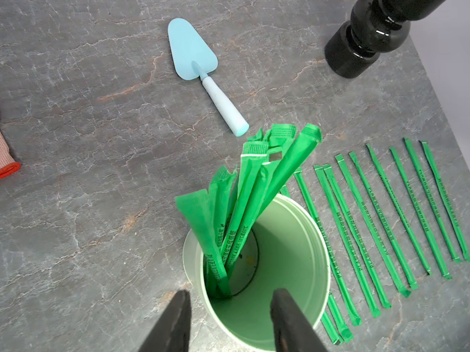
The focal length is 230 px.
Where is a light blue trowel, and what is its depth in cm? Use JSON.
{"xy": [194, 57], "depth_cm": 36.1}
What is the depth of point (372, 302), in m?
0.348
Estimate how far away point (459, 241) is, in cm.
42.8
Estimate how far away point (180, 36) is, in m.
0.356
